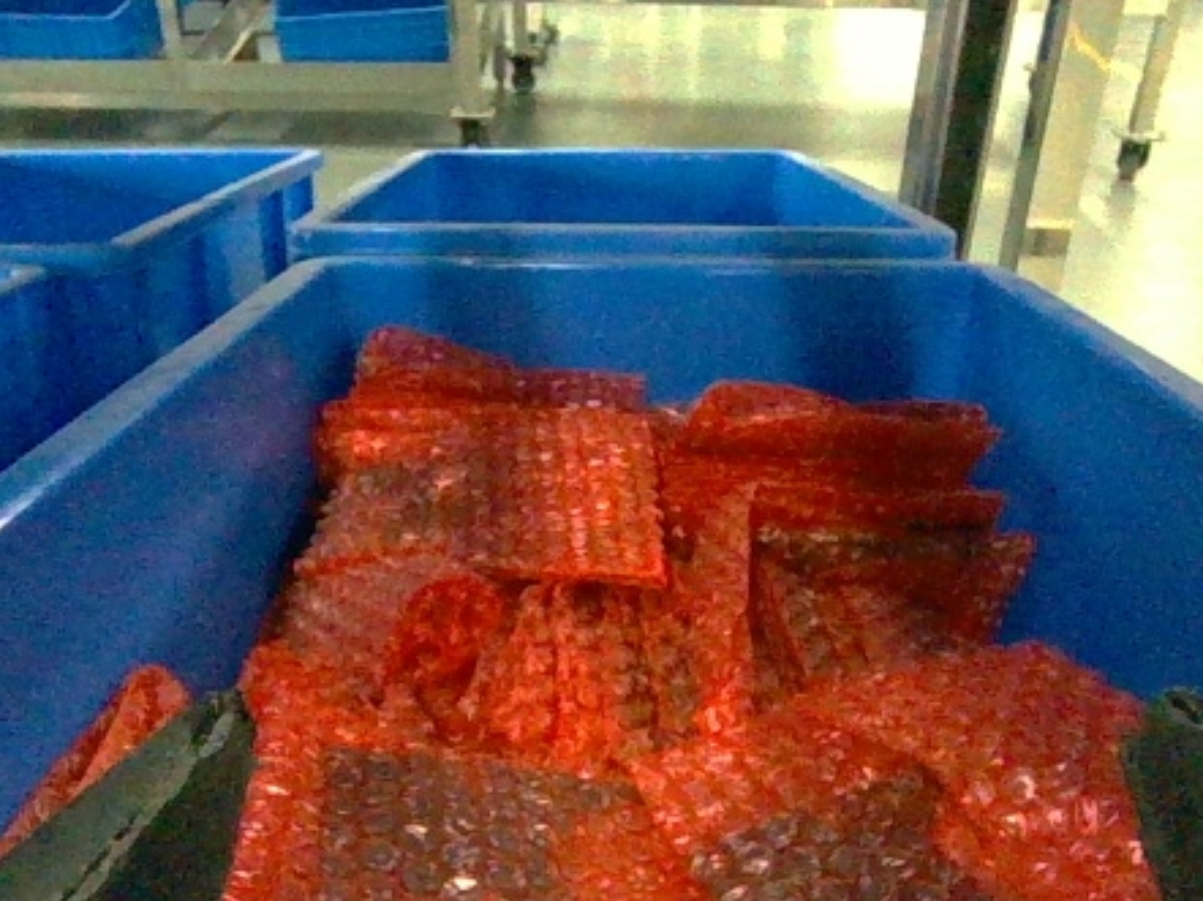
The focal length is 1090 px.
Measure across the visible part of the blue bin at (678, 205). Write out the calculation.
Actual span ≈ 35.7 cm
Edge pixels: (333, 205), (899, 205)
Span in pixels = 899 - 333 = 566 px
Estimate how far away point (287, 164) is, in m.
0.90
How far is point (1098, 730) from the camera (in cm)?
28.4
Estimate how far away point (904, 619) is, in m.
0.43
